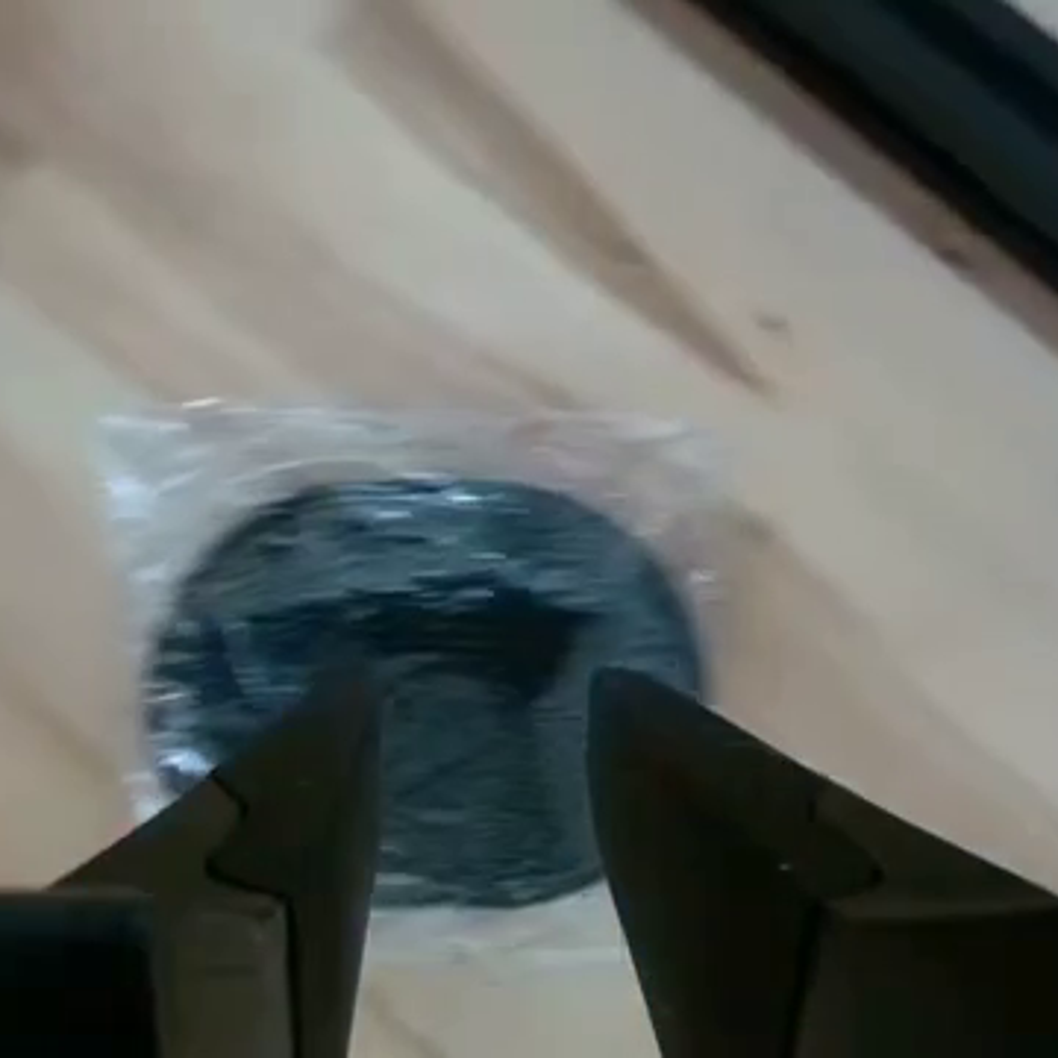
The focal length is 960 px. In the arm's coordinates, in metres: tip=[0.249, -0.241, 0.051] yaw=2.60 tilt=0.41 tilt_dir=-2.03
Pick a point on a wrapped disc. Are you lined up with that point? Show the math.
Wrapped disc: pixel (424, 683)
Going straight down, the gripper lands at: (466, 656)
Gap right in the image: about -0.007 m
Gap up in the image: about -0.005 m
Image right, in the arm's axes = (cos(yaw), sin(yaw)) = (cos(2.60), sin(2.60)) = (-0.857, 0.516)
Image up, in the arm's axes = (-sin(yaw), cos(yaw)) = (-0.516, -0.857)
Move = gap right * image right + gap up * image up = -0.007 * (-0.857, 0.516) + (-0.005) * (-0.516, -0.857) = (0.009, 0.001) m
New position = tip + move = (0.249, -0.241) + (0.009, 0.001) = (0.258, -0.240) m
Distance to move = sqrt(0.009^2 + 0.001^2) = 0.009 m
Lined up (within 0.02 m)? 0.009 < 0.02, so yes
